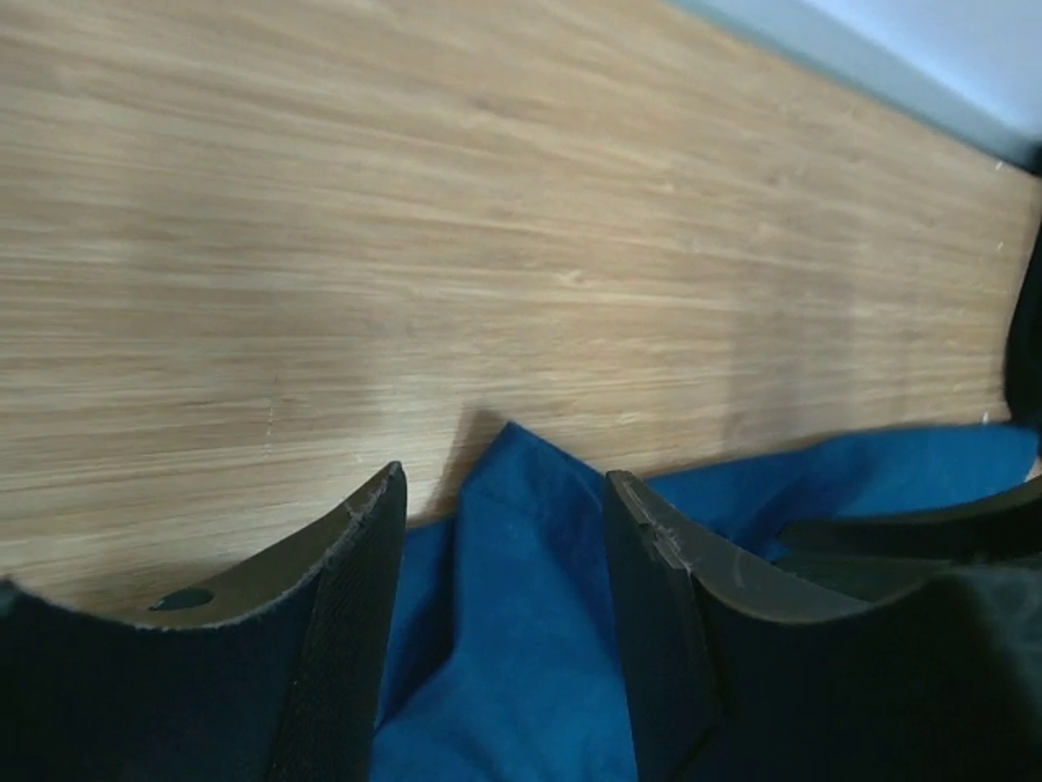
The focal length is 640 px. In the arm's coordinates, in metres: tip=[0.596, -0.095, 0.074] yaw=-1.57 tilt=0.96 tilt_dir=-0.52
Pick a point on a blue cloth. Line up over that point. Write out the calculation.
Blue cloth: pixel (505, 691)
Going straight down, the gripper lands at: (405, 442)
Error right in the picture ≈ 0.033 m
Error up in the picture ≈ -0.088 m
Picture right, in the arm's axes = (cos(yaw), sin(yaw)) = (cos(-1.57), sin(-1.57)) = (0.001, -1.000)
Picture up, in the arm's axes = (-sin(yaw), cos(yaw)) = (1.000, 0.001)
Move = error right * picture right + error up * picture up = 0.033 * (0.001, -1.000) + (-0.088) * (1.000, 0.001) = (-0.088, -0.033) m
Goal = tip + move = (0.596, -0.095) + (-0.088, -0.033) = (0.508, -0.128) m
Distance to move = sqrt((-0.088)^2 + (-0.033)^2) = 0.094 m
Lined up already (within 0.02 m)? 0.094 >= 0.02, so no
